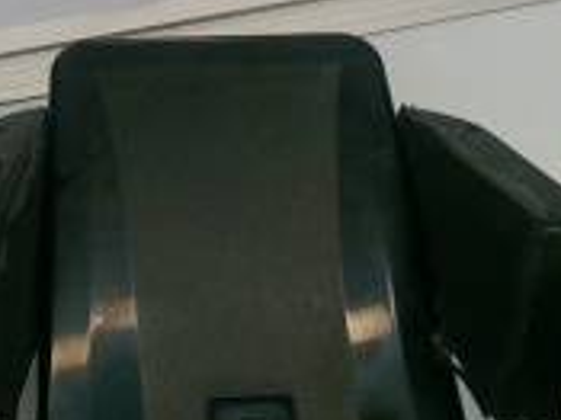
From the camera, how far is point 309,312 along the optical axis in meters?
0.08

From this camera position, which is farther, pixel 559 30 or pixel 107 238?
pixel 559 30

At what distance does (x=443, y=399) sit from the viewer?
81 mm

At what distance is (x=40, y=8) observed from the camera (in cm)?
14.8

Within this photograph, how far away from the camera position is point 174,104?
0.296ft

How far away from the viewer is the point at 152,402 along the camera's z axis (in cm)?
7.4

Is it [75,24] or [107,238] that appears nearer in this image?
[107,238]

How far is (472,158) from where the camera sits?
8.5 centimetres

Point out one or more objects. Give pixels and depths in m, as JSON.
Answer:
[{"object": "dark eraser", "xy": [226, 299], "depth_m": 0.080}]

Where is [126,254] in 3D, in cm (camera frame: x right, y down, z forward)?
(-1.8, 0.5, 8.1)

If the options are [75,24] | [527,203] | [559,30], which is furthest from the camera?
[559,30]

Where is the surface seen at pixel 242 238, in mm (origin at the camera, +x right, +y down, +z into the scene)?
(-5, 3, 84)

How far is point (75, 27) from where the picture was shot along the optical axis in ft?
0.43

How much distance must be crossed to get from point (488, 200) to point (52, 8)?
10.9 cm

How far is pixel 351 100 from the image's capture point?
0.313ft

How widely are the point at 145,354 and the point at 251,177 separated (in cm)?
2.5

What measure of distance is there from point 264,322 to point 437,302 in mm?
22
